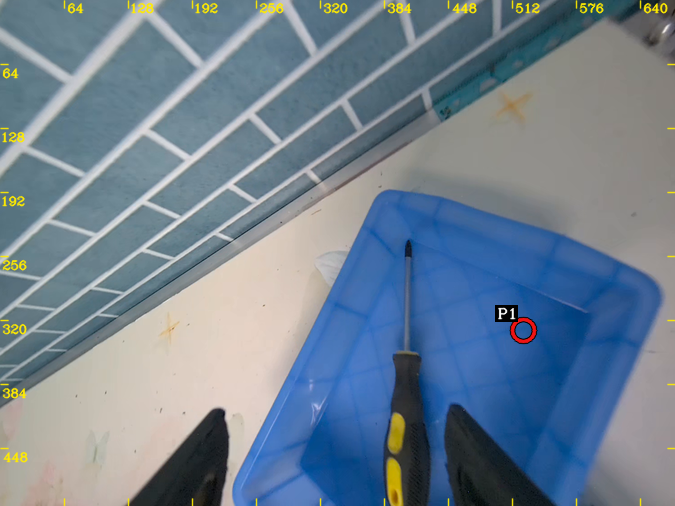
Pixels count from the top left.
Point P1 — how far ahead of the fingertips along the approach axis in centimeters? About 8.2 cm
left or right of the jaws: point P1 Right
